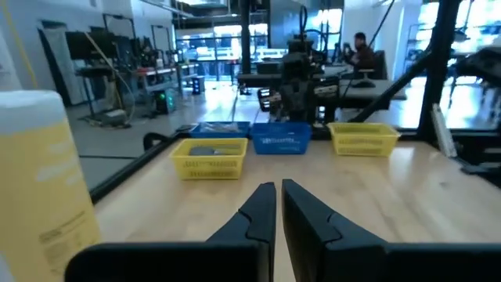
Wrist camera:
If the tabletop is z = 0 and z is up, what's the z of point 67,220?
8.5 cm
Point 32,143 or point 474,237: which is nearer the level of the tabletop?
Point 474,237
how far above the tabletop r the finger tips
19.5 cm
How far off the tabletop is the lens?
25.2 cm
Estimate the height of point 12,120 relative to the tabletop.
20.3 cm
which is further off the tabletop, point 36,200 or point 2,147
Point 2,147
